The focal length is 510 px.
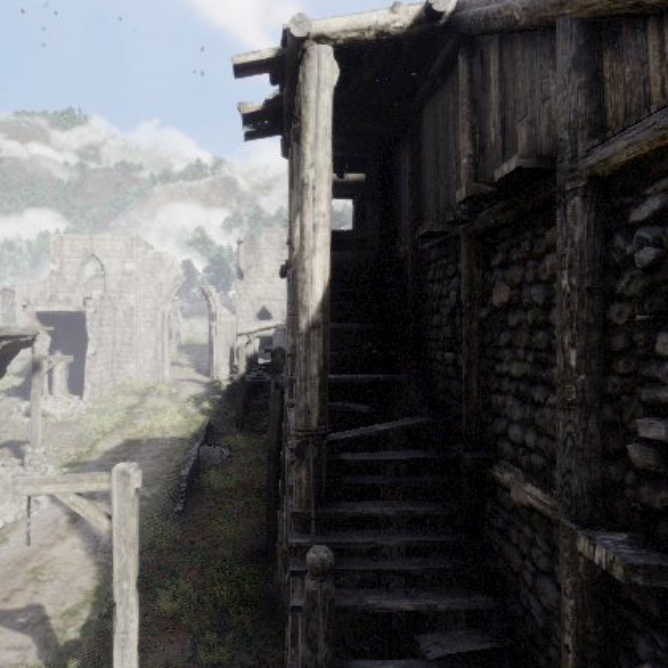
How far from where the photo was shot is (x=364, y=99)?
896cm

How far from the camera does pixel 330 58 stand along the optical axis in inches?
261

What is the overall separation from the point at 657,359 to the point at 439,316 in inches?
178

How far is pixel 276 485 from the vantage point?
45.8 feet

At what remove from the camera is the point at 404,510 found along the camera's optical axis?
6.59m

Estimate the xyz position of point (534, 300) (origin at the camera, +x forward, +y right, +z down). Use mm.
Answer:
(5226, 1977, -352)

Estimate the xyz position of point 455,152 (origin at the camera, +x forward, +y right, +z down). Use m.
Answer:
(7.32, 1.71, -2.63)

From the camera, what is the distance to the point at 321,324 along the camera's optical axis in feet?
21.4

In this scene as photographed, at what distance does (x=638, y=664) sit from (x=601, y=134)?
3.77 metres

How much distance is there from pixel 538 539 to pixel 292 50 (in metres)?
6.54

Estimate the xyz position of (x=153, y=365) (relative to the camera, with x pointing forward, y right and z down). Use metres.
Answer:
(36.03, -13.05, 2.21)

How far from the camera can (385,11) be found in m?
6.67

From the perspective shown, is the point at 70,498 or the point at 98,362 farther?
the point at 98,362

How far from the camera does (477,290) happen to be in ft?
21.4

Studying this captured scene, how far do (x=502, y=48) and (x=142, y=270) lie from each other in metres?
33.9

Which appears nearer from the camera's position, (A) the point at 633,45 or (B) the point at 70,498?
(A) the point at 633,45

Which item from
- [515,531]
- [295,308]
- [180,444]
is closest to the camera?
[515,531]

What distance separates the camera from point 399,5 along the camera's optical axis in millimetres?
6658

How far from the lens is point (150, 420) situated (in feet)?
86.2

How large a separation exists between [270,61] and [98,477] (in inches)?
248

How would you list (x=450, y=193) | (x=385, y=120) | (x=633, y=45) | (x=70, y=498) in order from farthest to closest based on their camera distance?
(x=385, y=120)
(x=450, y=193)
(x=70, y=498)
(x=633, y=45)

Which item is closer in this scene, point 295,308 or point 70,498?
point 70,498

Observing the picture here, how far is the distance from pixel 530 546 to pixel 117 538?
4938 mm
